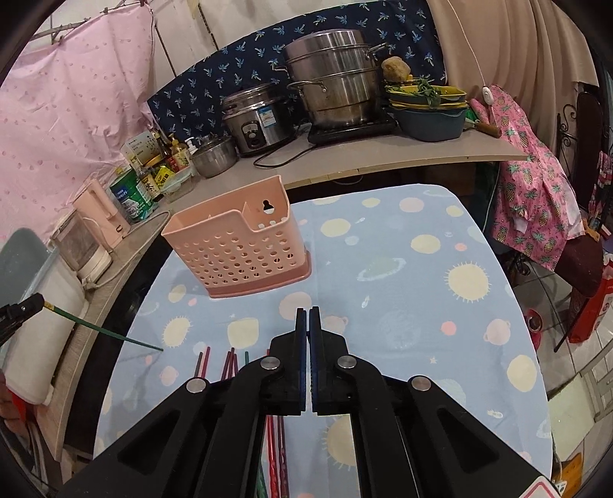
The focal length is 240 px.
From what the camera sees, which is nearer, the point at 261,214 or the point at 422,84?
the point at 261,214

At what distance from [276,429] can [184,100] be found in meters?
1.34

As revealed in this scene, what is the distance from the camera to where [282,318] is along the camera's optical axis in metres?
0.32

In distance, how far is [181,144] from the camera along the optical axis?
922mm

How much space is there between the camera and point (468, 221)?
34.2 cm

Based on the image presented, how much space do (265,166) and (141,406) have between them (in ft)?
2.26

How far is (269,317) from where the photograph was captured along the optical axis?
0.32 metres

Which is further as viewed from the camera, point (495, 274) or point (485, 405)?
point (495, 274)

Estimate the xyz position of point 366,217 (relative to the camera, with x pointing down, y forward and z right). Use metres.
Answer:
(-0.073, 0.424, 0.107)

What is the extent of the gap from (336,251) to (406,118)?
18.07 inches

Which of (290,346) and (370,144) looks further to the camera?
(370,144)

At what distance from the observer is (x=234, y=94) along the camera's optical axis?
688 millimetres

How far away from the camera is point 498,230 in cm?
60.0

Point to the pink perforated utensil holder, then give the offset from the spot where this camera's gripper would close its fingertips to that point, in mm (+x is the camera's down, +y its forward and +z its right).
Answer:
(238,245), offset (-52, 185, -96)

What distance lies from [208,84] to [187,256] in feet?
3.33

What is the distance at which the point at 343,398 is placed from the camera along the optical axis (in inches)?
2.60

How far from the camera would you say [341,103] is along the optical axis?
1.912 feet

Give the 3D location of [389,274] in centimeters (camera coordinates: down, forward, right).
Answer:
(2.4, 31.8, 11.3)
